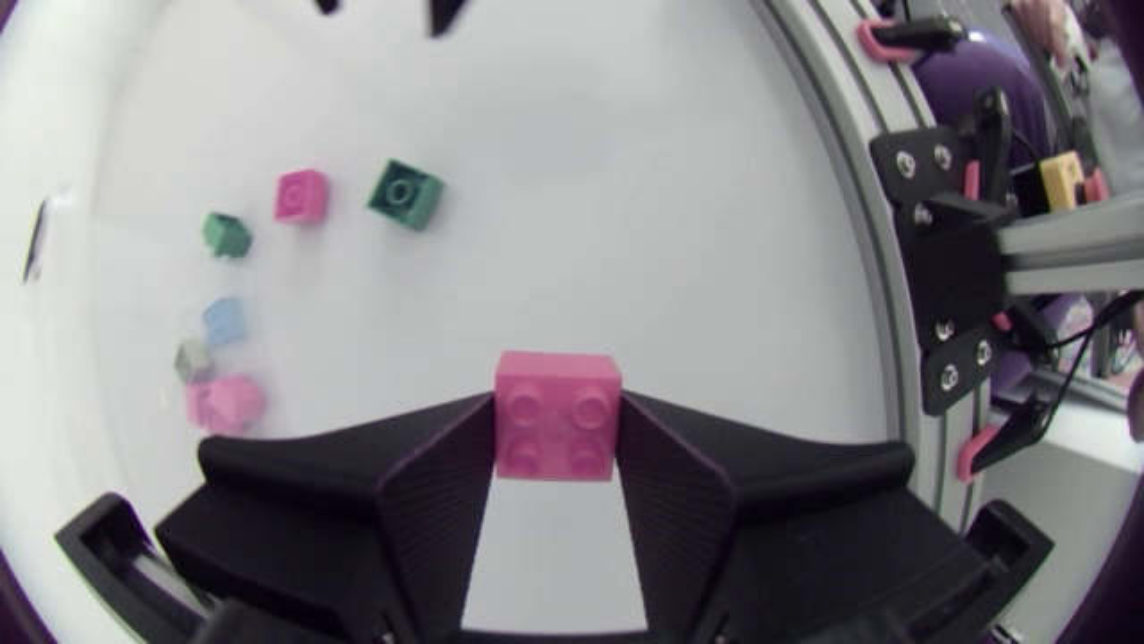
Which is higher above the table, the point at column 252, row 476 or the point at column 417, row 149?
the point at column 252, row 476

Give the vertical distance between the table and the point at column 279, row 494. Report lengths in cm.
~17.9 centimeters

